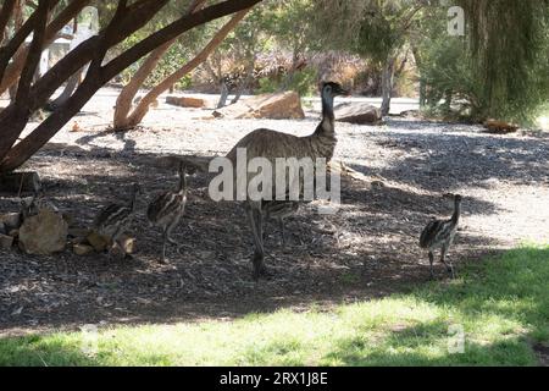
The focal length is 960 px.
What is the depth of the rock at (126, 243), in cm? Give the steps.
Edges: (127, 235), (127, 254)
Physical size ≈ 20.5 cm
Size in pixels = 254 − 235 = 19 px
Distance = focal length × physical size / size in pixels = 960 × 20.5 / 19 = 1035.8 cm
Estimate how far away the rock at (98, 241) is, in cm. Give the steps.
Edges: (86, 241), (111, 241)
Physical size ≈ 26.4 cm
Size in pixels = 111 − 86 = 25 px
Distance = focal length × physical size / size in pixels = 960 × 26.4 / 25 = 1013.8 cm
